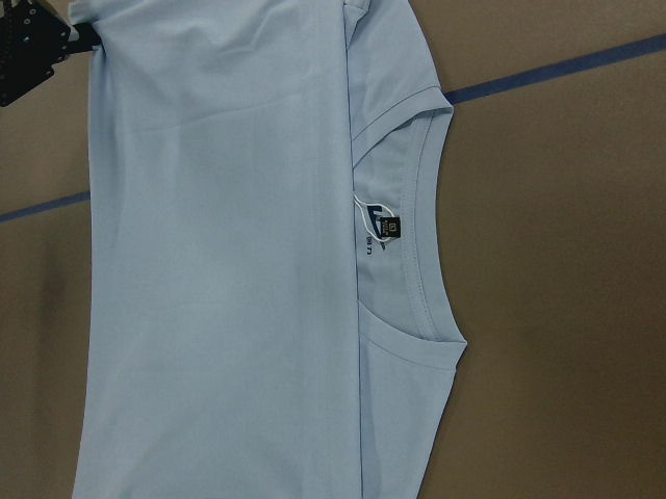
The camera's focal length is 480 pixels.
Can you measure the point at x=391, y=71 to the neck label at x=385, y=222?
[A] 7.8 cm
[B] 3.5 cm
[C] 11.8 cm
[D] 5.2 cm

C

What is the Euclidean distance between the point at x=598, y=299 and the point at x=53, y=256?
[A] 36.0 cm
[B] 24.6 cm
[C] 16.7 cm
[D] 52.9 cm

D

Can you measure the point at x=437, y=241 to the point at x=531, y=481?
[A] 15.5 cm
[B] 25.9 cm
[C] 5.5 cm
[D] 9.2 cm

A

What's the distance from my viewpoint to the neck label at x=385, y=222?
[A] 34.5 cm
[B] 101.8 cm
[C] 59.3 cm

A

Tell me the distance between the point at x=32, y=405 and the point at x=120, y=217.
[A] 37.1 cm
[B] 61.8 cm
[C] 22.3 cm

C

